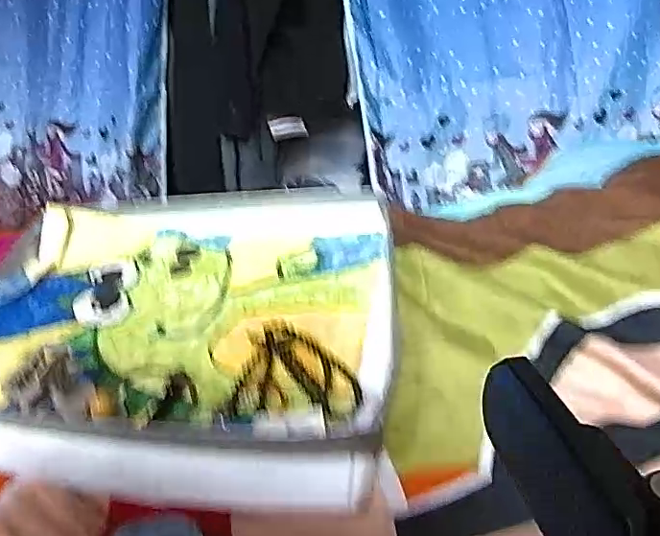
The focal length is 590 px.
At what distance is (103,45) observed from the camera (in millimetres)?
1110

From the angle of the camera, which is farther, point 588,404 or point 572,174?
point 572,174

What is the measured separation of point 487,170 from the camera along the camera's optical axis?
112.9 centimetres

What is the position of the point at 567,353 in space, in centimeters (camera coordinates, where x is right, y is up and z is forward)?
(17.5, -6.6, 40.8)

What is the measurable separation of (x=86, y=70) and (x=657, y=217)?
3.677ft

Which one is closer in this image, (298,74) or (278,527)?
(278,527)

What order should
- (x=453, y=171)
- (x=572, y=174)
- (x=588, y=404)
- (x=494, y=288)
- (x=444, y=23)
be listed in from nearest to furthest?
(x=588, y=404)
(x=494, y=288)
(x=572, y=174)
(x=444, y=23)
(x=453, y=171)

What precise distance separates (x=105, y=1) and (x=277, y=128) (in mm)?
467

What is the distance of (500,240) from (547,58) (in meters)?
0.641

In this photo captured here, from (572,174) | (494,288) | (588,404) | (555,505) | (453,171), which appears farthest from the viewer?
(453,171)

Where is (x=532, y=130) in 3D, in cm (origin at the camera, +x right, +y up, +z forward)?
(39.4, 24.9, 106.2)

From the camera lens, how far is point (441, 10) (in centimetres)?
103.5

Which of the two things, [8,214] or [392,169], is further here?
[8,214]

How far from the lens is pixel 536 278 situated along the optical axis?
471mm

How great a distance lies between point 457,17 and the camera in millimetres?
1035

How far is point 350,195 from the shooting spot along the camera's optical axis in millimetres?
527

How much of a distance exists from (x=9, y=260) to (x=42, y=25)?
89.1 cm

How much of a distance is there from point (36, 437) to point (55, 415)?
0.041m

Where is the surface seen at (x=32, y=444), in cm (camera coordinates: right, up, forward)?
(-20.6, -13.3, 37.0)

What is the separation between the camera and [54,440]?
37.2 cm

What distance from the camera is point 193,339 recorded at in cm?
44.1

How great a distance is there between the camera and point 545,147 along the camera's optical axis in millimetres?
1053

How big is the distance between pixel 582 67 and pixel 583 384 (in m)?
0.794
